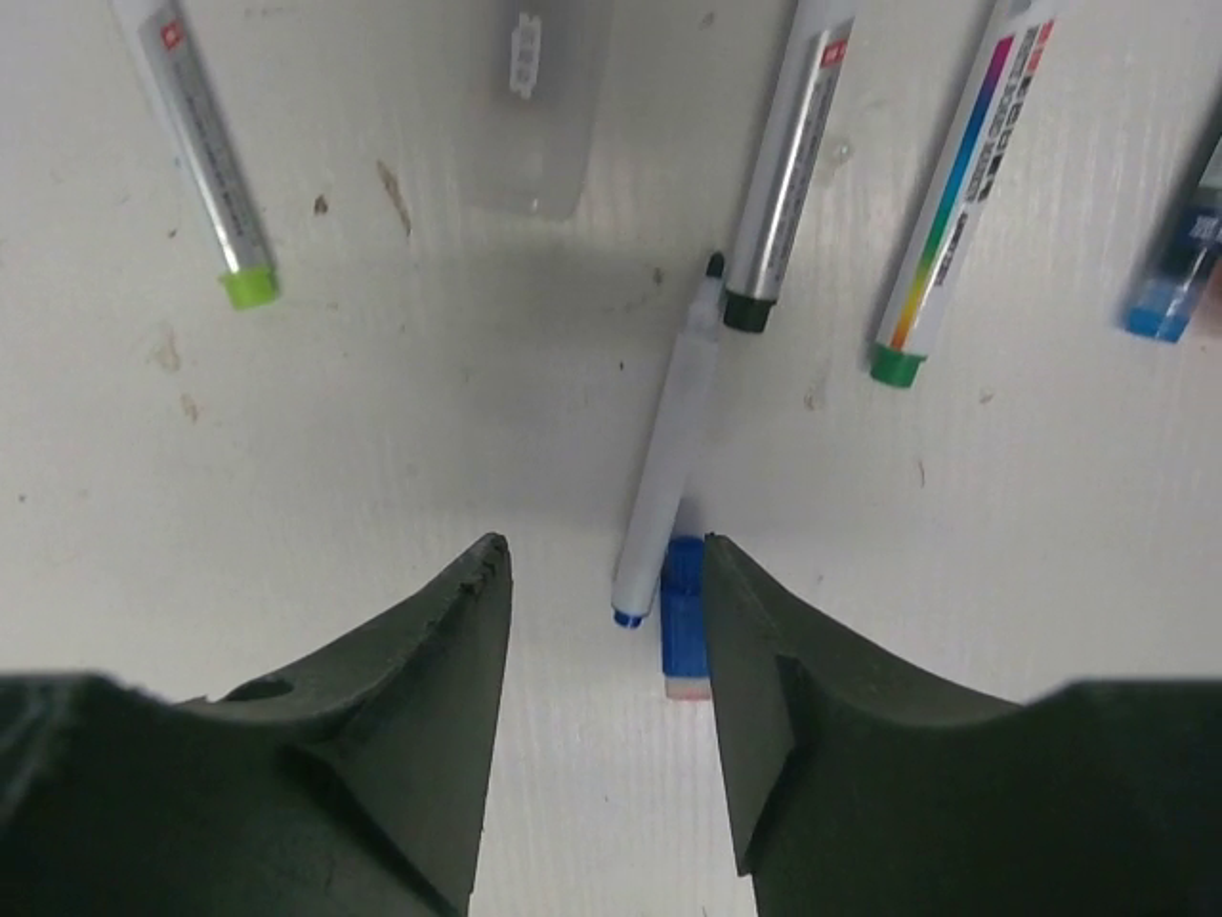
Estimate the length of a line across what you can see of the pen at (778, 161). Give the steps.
Physical span: about 1.0 cm
Opposite edges: (759, 156), (813, 170)
Apparent span = sqrt((813 - 759)^2 + (170 - 156)^2) = 56 px
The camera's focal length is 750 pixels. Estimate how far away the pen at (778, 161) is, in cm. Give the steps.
Depth = focal length * physical span / apparent span = 750 * 1.0 / 56 = 13.4 cm
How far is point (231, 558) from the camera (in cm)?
19.0
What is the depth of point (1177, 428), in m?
0.155
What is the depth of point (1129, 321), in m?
0.147
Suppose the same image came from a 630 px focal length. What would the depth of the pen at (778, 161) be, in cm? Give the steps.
Depth = focal length * physical span / apparent span = 630 * 1.0 / 56 = 11.2 cm
